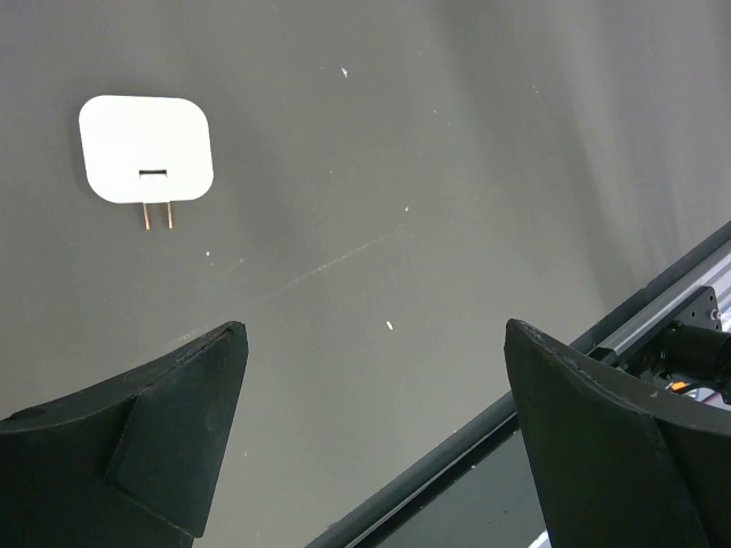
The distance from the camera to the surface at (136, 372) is 10.1 cm.
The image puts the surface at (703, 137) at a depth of 51.3 cm.
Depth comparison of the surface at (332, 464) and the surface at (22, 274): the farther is the surface at (332, 464).
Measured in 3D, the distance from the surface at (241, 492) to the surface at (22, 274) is 19.1 cm.
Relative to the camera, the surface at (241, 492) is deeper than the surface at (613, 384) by 21.5 cm.
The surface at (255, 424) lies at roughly 30.4 cm from the camera.
